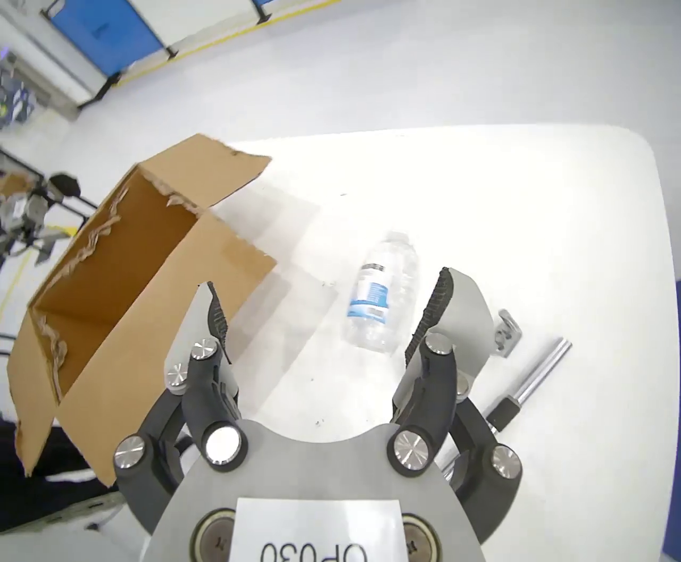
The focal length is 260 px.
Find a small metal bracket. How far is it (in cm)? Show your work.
Pixel: (505, 332)
Edge pixels: (507, 356), (508, 312)
Size in pixels = sqrt((508 - 507)^2 + (356 - 312)^2) = 44 px
Real size: about 5.0 cm
Distance = focal length * real size / size in pixels = 260 * 5.0 / 44 = 29.5 cm
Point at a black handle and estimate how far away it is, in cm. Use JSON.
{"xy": [504, 413], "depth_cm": 26.1}
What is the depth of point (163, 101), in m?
2.459
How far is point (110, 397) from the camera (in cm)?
27.6
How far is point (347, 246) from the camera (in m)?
0.416
